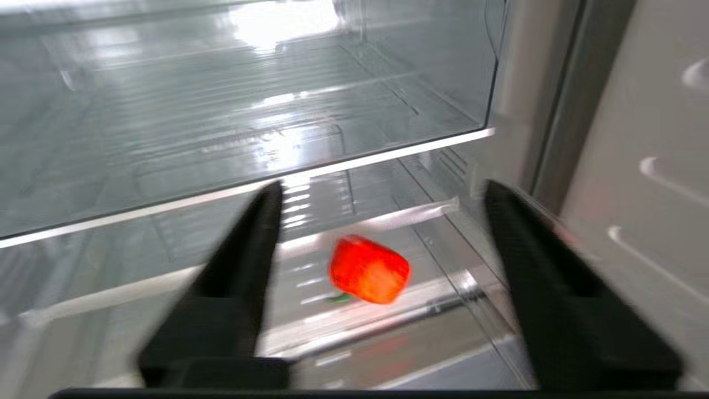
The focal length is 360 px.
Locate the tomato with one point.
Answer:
(369,269)

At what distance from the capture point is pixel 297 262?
1.431ft
